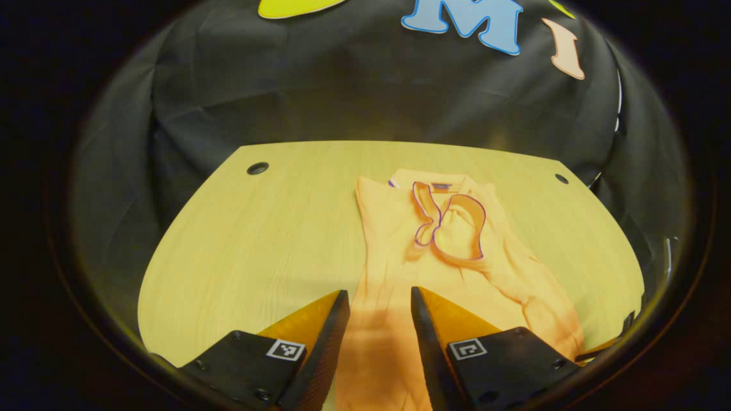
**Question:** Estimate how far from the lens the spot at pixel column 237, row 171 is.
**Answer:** Around 422 millimetres

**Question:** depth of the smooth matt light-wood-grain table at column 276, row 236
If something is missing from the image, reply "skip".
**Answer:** Around 279 millimetres

